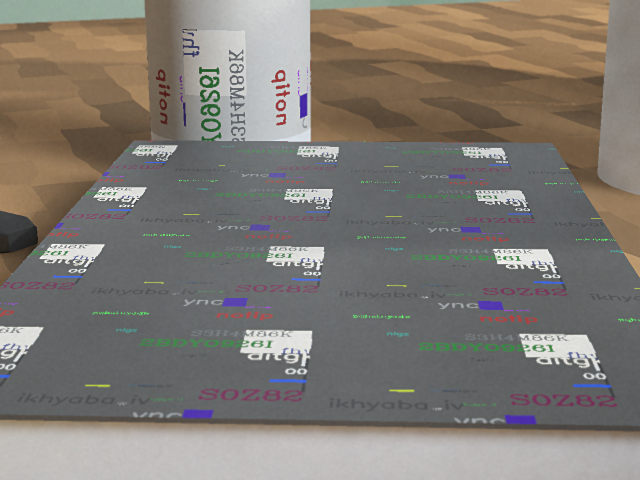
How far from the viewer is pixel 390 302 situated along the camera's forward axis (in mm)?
236

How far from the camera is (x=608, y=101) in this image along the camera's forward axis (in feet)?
1.273

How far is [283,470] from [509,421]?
38 millimetres

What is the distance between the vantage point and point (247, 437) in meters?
0.189

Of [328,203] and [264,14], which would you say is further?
[264,14]

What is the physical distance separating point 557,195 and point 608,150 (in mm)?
85

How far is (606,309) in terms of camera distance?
9.12 inches

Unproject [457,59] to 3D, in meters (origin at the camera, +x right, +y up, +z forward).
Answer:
(0.079, 0.103, 0.657)

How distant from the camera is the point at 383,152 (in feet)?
1.191

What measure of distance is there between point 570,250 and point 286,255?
0.066 metres

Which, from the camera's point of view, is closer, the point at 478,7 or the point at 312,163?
the point at 312,163

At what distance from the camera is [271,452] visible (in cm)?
19.0

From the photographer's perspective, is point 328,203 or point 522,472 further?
point 328,203

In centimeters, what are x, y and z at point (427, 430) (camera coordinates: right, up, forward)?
(1.8, -3.1, 18.7)

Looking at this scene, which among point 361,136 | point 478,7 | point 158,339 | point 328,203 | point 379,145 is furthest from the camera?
point 478,7

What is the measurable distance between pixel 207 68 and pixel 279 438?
0.212 meters

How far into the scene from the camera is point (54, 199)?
37.7 centimetres

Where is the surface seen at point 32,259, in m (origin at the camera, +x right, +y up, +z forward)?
(-0.066, -0.004, 0.263)

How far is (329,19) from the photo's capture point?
0.840 m

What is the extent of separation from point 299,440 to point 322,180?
0.150 m

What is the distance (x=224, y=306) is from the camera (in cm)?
23.4

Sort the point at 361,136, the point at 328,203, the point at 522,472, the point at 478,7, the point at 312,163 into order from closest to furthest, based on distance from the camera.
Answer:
1. the point at 522,472
2. the point at 328,203
3. the point at 312,163
4. the point at 361,136
5. the point at 478,7

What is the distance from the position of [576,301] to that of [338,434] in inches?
2.82
